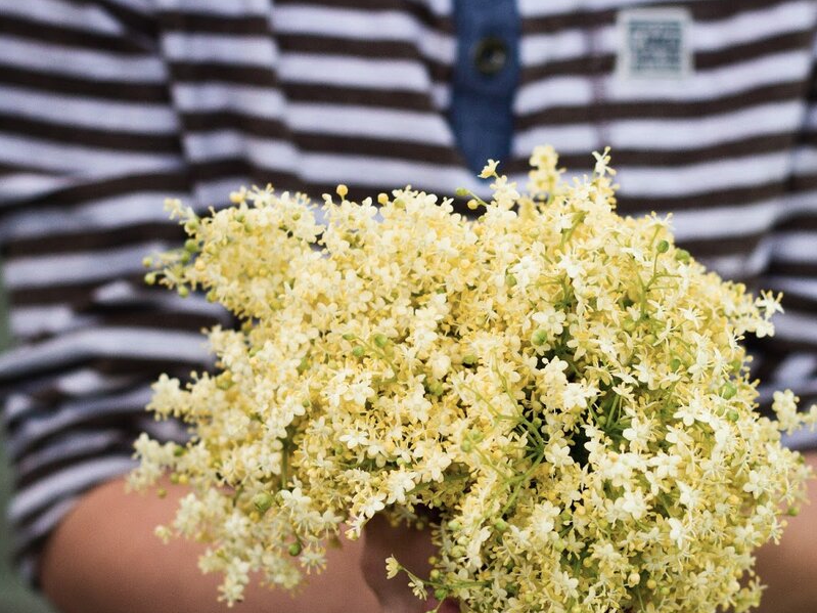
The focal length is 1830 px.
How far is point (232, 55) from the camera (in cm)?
78.3
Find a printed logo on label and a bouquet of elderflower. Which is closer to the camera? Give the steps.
Printed logo on label: pixel (653, 43), depth: about 80.9 cm
Bouquet of elderflower: pixel (482, 412), depth: about 56.1 cm
Comparison: 56.1 < 80.9
Closer: bouquet of elderflower
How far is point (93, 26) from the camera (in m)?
0.786
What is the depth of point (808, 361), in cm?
83.7
